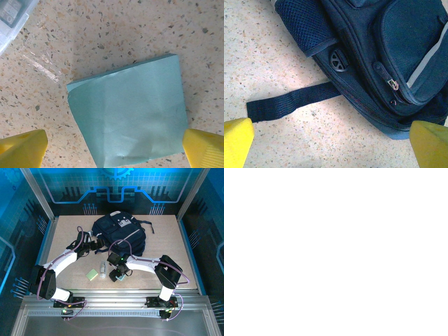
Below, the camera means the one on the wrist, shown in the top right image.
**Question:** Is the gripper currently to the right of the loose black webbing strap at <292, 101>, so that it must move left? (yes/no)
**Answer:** Yes.

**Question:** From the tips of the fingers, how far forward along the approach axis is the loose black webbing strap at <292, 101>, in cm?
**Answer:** 10 centimetres.

